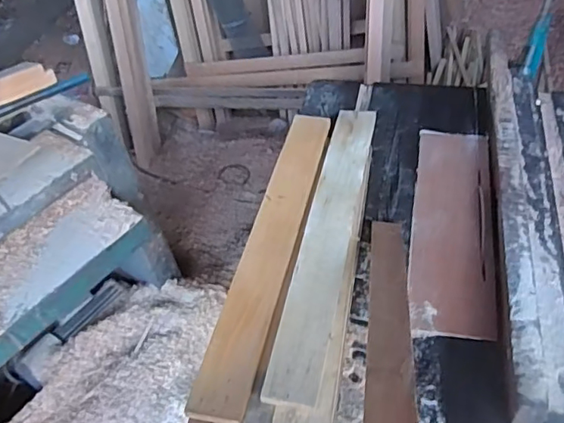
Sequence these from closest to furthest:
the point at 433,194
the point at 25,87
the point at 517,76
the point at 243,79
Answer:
1. the point at 433,194
2. the point at 517,76
3. the point at 25,87
4. the point at 243,79

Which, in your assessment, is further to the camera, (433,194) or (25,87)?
(25,87)

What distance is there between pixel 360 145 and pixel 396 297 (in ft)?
1.271

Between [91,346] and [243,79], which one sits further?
[243,79]

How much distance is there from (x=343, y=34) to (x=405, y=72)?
330 millimetres

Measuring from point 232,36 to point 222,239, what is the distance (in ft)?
3.271

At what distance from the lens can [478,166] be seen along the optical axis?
3.298ft

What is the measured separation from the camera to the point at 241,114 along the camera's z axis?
2.501 meters

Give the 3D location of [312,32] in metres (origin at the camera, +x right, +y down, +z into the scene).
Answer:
(0.129, -0.748, 2.233)

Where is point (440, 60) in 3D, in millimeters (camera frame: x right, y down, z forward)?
(691, -653, 2295)

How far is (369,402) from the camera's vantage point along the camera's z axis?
510mm

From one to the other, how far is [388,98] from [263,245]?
1.740 feet

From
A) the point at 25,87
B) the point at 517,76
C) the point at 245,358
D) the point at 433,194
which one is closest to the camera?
the point at 245,358

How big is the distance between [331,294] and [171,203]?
51.49 inches

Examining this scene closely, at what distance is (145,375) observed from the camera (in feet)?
4.373

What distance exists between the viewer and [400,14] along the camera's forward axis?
2039 mm

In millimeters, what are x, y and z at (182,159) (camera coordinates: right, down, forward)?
(-384, -203, 2105)

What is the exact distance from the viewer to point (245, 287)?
31.44 inches

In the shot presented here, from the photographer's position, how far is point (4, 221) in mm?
1101

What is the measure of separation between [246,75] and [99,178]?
3.986 ft

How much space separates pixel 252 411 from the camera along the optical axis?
2.275 feet

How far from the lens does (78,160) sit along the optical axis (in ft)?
3.902

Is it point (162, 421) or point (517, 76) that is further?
point (162, 421)
